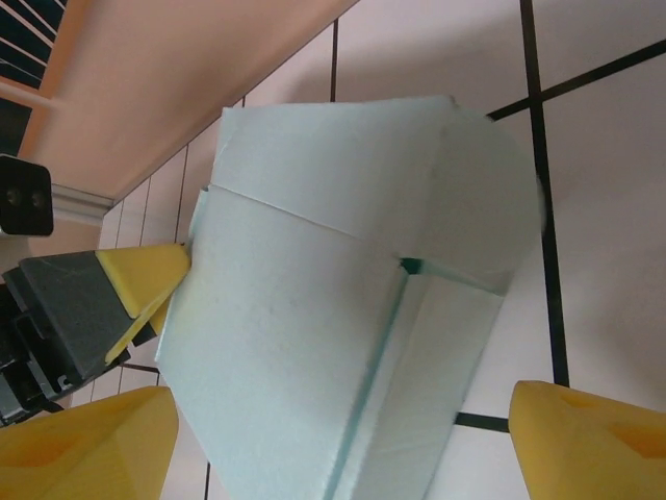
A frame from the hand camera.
- Compute the norm of the vector from the surface at [153, 59] to the surface at [260, 335]. [metres] No need to be exact. Tell me briefly.
- Straight line: 0.27 m.
- The surface at [353, 22] or the surface at [502, 317]: which one is nearer the camera? Answer in a sentence.
- The surface at [502, 317] is in front.
- What depth would a depth sensor at the camera report for the surface at [253, 108] in metres? No need to be exact. Tell me briefly.
- 0.19 m, roughly.
